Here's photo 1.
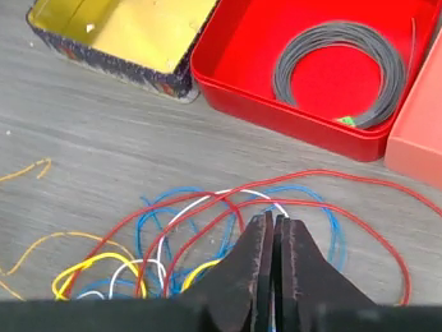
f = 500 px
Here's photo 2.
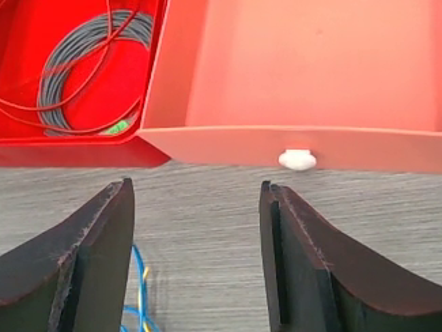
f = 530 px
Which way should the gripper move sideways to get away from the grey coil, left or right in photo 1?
left
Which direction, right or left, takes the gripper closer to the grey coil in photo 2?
left
